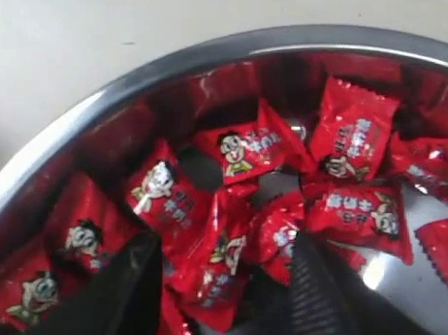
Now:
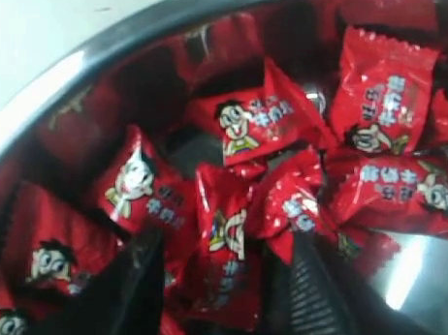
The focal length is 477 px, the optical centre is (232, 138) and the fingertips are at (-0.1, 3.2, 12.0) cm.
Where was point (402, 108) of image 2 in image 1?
[366, 145]
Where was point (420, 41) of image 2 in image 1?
[385, 92]
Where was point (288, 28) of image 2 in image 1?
[281, 74]
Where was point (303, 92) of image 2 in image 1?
[288, 125]
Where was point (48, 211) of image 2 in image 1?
[90, 196]
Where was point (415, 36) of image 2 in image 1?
[382, 88]
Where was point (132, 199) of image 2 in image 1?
[153, 198]
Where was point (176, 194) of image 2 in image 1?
[188, 199]
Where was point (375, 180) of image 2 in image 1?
[338, 207]
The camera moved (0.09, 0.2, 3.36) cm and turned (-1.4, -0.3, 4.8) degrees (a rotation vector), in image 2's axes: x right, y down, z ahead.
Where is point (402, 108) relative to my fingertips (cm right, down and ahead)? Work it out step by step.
Match in image 1: (366, 145)
Lens distortion: small
Corrected for the turn = (366, 145) rotated by (1.4, 0.3, -4.8) degrees = (368, 122)
Shift in x = 368 - 402 = -34 px
Pixels from centre = 368 - 232 = 136 px
Depth = (focal length · move right - pixels from centre · move ahead) / shift = (477 · 0.09 - 136 · 3.36) / (-34) = (42.93 - 456.96) / (-34) = -414.03 / (-34) = 12.2 cm
Right of the camera = (x - centre x) · depth / focal length = (402 - 232) · 12.2 / 477 = 4.3 cm
Down from the camera = (y - centre y) · depth / focal length = (108 - 138) · 12.2 / 477 = -0.8 cm
Offset = (right, down, depth) - fingertips = (4.3, -0.8, 12.2) - (-0.1, 3.2, 12.0) = (4.4, -4.0, 0.2) cm
Is that point where the fingertips would close? no
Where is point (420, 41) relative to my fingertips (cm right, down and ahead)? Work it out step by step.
Match in image 1: (385, 92)
Lens distortion: small
Corrected for the turn = (385, 92) rotated by (1.4, 0.3, -4.8) degrees = (383, 67)
Shift in x = 383 - 420 = -37 px
Pixels from centre = 383 - 232 = 151 px
Depth = (focal length · move right - pixels from centre · move ahead) / shift = (477 · 0.09 - 151 · 3.36) / (-37) = (42.93 - 507.36) / (-37) = -464.43 / (-37) = 12.6 cm
Right of the camera = (x - centre x) · depth / focal length = (420 - 232) · 12.6 / 477 = 5.0 cm
Down from the camera = (y - centre y) · depth / focal length = (41 - 138) · 12.6 / 477 = -2.6 cm
Offset = (right, down, depth) - fingertips = (5.0, -2.6, 12.6) - (-0.1, 3.2, 12.0) = (5.1, -5.8, 0.6) cm
Is that point where the fingertips would close? no
